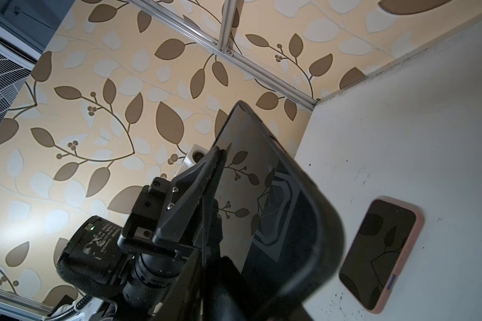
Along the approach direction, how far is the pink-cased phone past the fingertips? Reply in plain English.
116 millimeters.
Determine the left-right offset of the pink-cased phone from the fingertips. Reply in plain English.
257 millimeters right, roughly.
